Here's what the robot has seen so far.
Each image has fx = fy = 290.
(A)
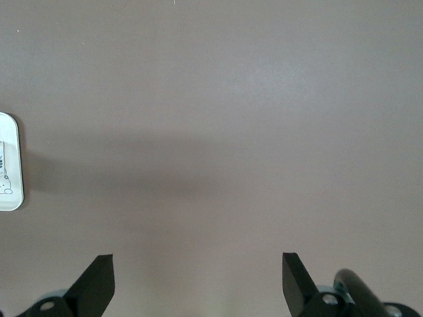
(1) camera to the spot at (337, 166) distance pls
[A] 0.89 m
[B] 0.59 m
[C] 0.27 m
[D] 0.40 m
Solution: [B]
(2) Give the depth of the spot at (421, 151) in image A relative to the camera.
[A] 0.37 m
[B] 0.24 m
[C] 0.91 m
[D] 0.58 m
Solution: [D]
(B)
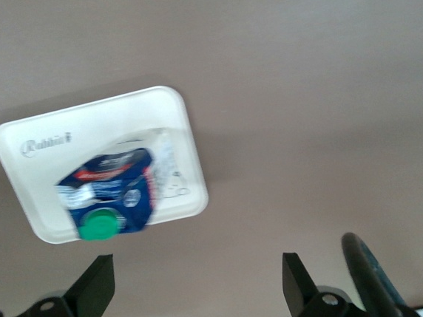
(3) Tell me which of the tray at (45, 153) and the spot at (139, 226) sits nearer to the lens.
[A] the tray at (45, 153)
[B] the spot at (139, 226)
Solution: [B]
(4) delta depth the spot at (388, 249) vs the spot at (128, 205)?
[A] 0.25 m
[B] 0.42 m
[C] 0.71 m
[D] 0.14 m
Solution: [A]
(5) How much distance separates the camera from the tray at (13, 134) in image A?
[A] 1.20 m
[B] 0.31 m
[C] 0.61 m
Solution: [C]
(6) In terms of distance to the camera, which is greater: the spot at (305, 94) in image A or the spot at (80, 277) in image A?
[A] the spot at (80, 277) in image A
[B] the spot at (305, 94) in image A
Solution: [B]
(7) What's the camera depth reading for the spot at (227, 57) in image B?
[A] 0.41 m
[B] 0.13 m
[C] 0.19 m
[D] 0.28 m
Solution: [A]
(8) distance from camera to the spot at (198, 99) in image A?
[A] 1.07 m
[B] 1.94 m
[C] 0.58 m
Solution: [C]
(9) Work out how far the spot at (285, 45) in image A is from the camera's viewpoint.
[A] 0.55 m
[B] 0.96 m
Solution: [A]
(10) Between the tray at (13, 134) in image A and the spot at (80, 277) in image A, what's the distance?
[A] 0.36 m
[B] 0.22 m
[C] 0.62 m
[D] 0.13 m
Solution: [C]
